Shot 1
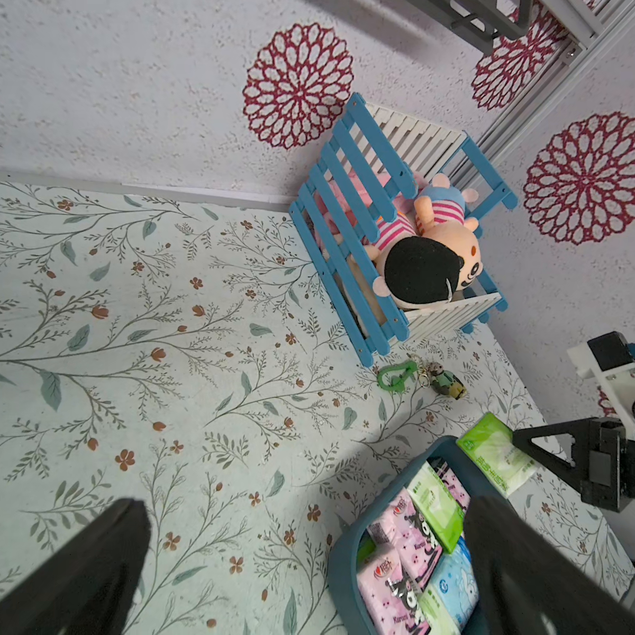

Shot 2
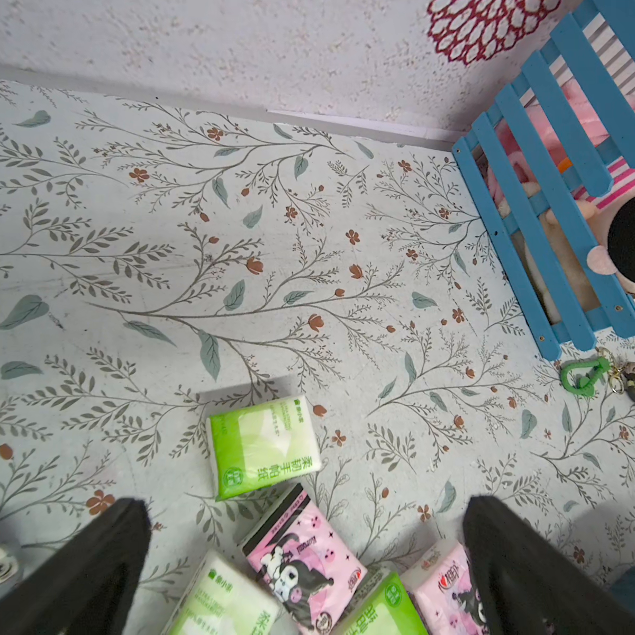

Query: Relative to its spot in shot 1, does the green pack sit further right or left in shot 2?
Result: left
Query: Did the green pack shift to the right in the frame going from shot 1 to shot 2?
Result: no
